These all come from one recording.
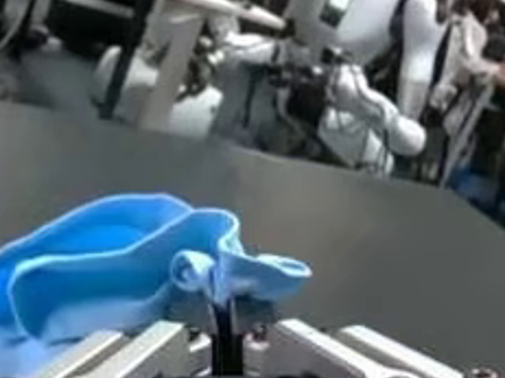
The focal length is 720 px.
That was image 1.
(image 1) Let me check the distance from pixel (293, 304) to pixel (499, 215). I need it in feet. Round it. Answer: 12
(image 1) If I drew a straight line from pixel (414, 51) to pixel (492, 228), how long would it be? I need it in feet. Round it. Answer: 4
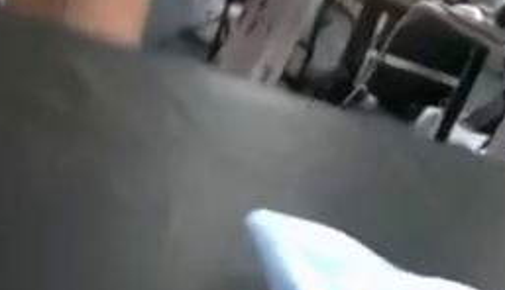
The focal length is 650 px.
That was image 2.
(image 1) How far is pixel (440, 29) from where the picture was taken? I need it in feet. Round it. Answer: 6
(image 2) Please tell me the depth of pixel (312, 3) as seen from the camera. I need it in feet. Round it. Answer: 8
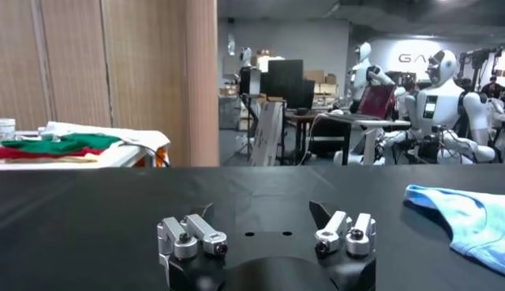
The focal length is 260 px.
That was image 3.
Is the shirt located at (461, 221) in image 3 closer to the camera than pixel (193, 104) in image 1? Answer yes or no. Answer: yes
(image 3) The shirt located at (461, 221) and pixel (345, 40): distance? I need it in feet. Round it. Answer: 24
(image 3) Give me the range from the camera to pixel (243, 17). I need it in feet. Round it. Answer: 23
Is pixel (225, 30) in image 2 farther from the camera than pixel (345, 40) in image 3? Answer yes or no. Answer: no
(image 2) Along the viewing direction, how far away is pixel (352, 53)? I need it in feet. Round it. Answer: 8
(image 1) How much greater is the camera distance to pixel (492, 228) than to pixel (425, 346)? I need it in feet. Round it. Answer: 1
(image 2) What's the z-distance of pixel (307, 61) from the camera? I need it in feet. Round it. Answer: 8
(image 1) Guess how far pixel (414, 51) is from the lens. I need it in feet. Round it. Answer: 7
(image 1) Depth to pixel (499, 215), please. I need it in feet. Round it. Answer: 13
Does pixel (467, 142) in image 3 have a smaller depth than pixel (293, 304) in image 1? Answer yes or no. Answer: no
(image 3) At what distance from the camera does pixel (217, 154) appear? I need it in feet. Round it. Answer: 5
